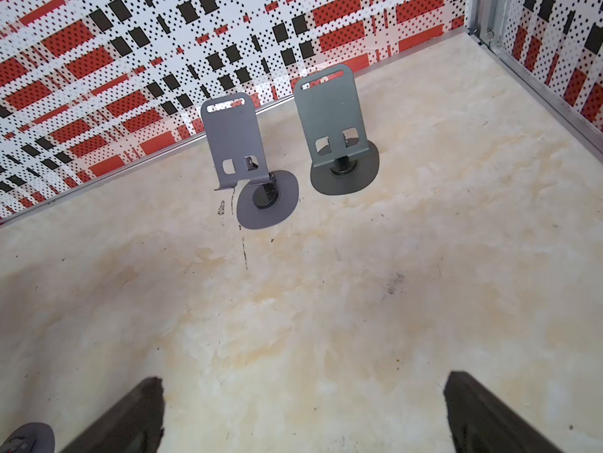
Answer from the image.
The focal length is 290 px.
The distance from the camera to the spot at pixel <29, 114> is 48 cm.
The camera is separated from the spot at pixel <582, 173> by 25 cm.
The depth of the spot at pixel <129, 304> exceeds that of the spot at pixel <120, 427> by 27 cm.
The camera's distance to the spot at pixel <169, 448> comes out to 25 cm.
